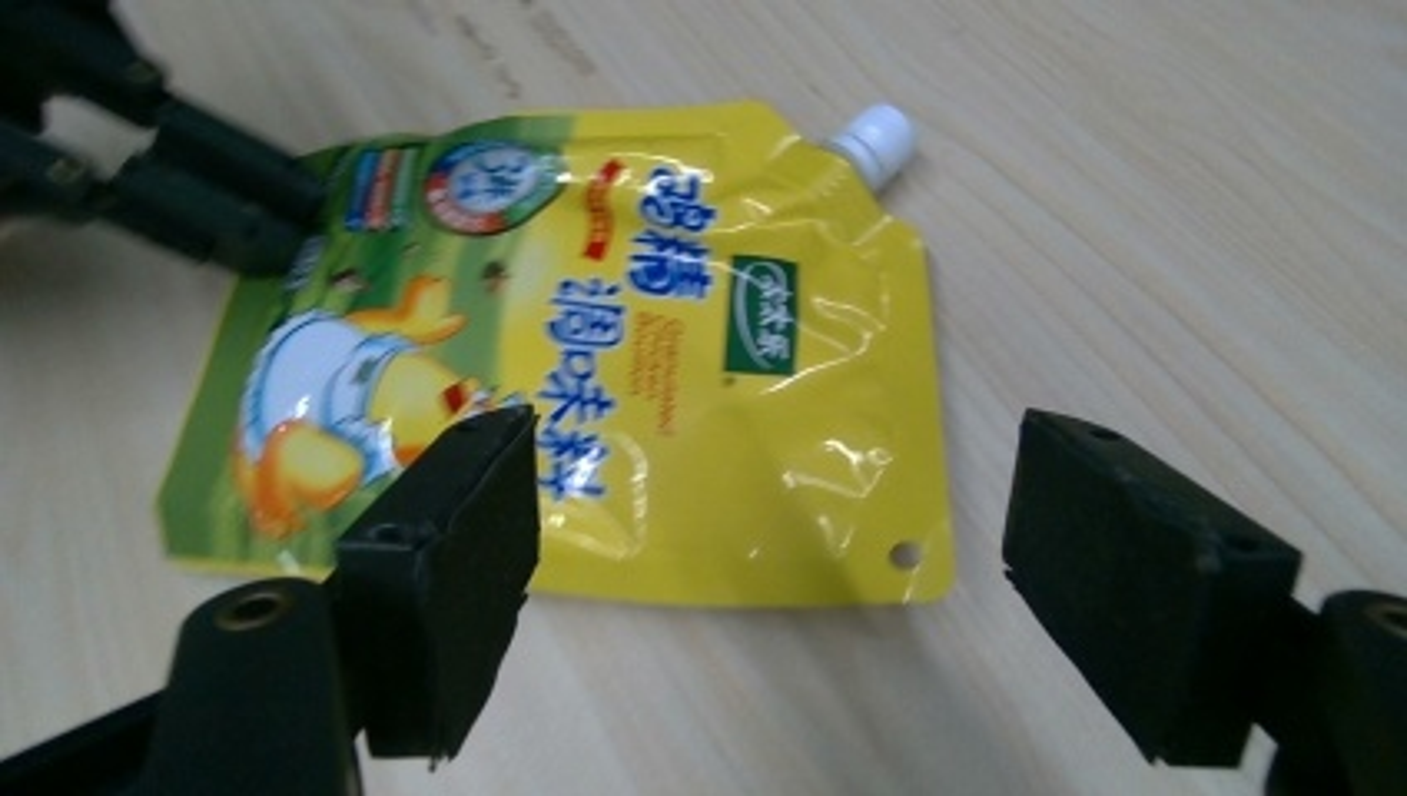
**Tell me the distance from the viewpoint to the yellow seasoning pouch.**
0.189 m

